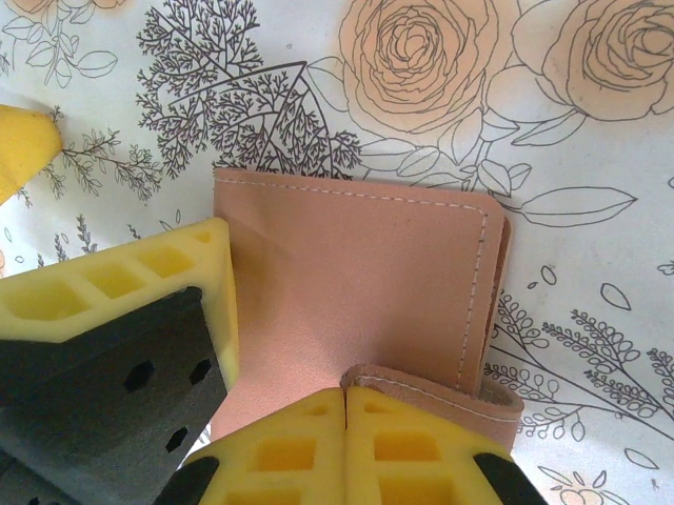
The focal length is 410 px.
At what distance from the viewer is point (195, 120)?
0.124 m

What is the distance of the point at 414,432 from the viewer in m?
0.070

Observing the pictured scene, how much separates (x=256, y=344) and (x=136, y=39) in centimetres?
10.3

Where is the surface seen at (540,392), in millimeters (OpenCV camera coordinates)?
(47, 33, 95)

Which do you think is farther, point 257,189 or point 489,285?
point 257,189

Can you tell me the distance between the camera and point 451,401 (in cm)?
9.2

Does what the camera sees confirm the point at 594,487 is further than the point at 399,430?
Yes

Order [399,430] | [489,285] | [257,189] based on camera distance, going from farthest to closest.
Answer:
[257,189] → [489,285] → [399,430]

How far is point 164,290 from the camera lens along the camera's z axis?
0.078m

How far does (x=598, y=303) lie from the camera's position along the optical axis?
86mm

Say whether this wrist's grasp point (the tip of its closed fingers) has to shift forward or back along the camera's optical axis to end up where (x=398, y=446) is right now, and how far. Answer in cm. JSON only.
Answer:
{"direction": "back", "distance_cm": 2.2}

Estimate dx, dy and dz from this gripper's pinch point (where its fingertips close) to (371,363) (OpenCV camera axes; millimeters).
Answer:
(7, -7, 13)

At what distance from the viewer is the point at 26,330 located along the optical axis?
0.201ft

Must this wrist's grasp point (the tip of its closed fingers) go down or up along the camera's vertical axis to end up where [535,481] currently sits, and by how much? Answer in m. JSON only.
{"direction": "down", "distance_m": 0.021}

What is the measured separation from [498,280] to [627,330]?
0.027 meters

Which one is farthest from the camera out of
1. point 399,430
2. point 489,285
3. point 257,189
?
point 257,189

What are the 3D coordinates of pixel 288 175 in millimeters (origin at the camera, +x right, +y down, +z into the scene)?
(-14, -20, 109)

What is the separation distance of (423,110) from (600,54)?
3.5 centimetres

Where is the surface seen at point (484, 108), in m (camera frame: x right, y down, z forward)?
(0.031, -0.031, 0.089)

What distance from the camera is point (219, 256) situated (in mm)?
94

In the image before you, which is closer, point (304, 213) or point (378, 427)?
point (378, 427)

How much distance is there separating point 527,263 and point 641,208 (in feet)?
0.078

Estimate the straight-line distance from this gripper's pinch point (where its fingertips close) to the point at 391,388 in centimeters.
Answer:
1.1

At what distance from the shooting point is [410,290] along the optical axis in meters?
0.099

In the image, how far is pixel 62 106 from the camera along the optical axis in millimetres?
150

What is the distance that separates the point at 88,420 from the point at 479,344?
0.077 m

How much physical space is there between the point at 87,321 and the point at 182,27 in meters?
0.094
